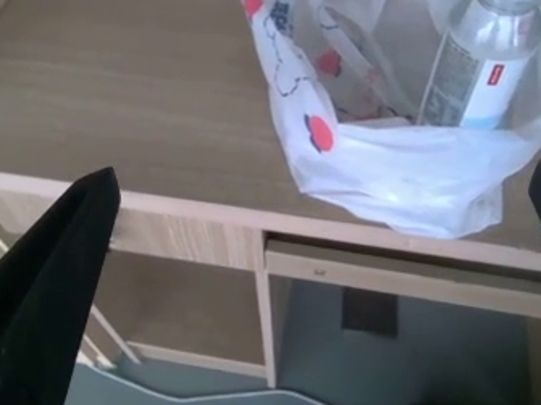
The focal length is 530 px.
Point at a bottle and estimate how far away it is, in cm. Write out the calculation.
Position in the image: (493, 34)
Opposite edges: (448, 23), (533, 53)
Size in pixels = sqrt((533 - 448)**2 + (53 - 23)**2) = 90 px
True size ~ 5.3 cm
Distance from the camera = focal length * true size / size in pixels = 530 * 5.3 / 90 = 31.2 cm
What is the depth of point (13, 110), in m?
0.49
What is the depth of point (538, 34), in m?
0.31
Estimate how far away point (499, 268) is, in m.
0.50
